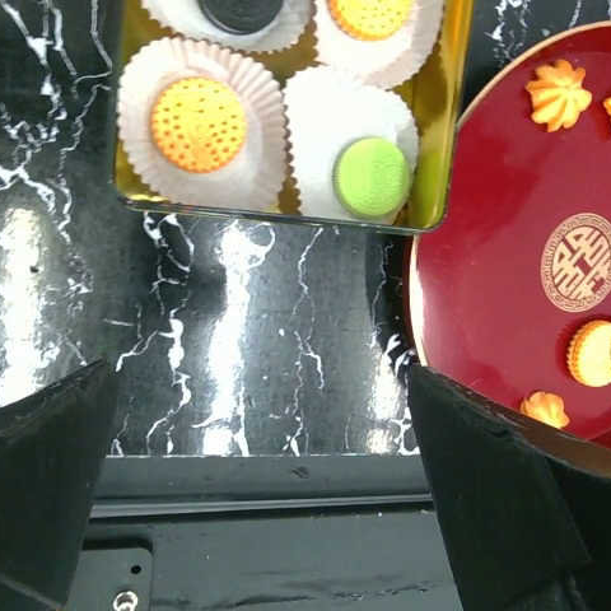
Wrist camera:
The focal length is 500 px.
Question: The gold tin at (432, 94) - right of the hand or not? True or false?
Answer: True

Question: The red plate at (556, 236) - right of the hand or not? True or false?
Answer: True

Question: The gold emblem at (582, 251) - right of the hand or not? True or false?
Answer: True

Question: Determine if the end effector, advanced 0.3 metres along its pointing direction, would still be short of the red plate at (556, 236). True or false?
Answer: False

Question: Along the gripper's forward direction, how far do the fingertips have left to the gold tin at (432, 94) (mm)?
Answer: 192 millimetres

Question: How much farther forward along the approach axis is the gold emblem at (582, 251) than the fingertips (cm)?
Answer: 17.8 centimetres

